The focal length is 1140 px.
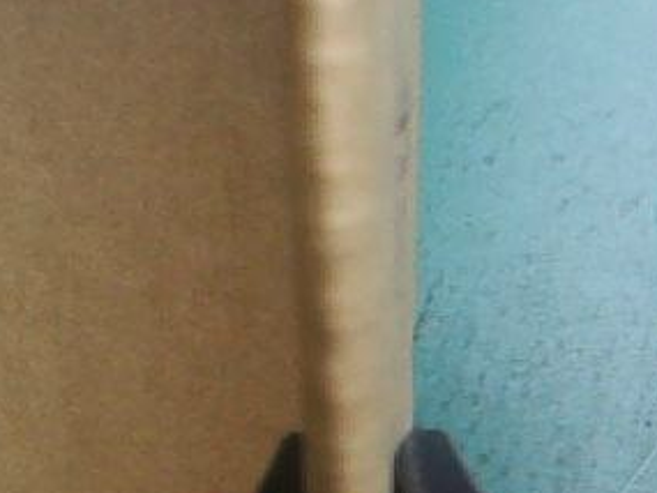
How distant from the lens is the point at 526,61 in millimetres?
411

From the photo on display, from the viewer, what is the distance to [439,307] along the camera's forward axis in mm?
383

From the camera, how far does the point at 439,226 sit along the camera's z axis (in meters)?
0.394

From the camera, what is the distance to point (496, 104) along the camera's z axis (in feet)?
1.336

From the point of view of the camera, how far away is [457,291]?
38.4 centimetres

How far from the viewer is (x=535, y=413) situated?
36.4 centimetres

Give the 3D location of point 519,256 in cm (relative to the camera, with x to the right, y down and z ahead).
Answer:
(6.5, 0.3, 38.4)

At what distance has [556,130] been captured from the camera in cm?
39.9

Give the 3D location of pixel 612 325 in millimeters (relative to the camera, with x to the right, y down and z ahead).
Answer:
(92, 26, 370)

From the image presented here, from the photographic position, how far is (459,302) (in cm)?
38.2

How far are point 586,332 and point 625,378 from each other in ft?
0.063

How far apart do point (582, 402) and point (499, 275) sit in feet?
0.166

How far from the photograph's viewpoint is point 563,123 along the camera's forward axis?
399 mm

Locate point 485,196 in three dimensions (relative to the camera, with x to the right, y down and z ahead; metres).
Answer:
(0.055, -0.017, 0.395)

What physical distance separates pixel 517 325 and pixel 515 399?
2.5cm
